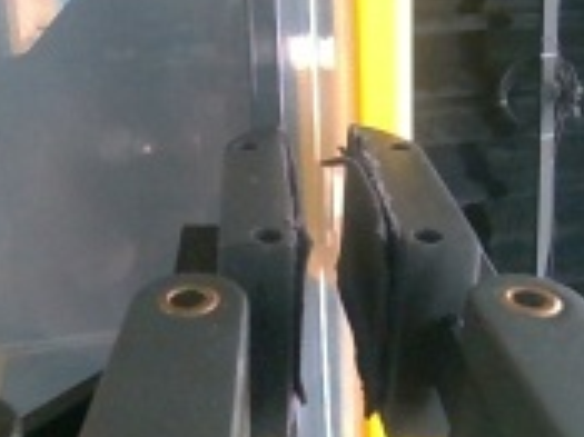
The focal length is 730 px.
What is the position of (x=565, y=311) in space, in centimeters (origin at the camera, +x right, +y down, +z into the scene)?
(2.7, 0.9, 7.4)

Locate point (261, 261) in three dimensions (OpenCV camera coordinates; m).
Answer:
(-0.003, 0.005, 0.082)

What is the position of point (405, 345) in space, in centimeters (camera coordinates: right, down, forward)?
(1.3, 1.5, 8.6)

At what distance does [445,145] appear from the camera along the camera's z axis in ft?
6.299

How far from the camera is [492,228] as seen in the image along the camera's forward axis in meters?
1.987

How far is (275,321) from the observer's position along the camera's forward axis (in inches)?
3.29

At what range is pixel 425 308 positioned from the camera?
0.084 m

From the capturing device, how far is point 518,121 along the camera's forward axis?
193.9 cm

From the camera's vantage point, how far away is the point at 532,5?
192.1 centimetres

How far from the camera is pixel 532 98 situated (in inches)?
76.16

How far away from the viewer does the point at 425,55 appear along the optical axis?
6.207 feet

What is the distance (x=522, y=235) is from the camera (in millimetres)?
2009
